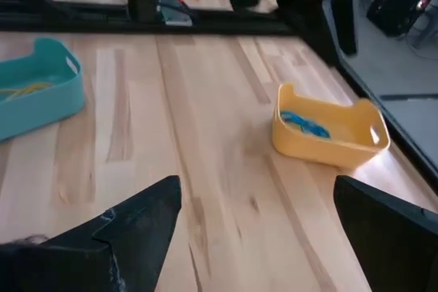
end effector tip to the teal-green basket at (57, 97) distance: 30.3 cm.
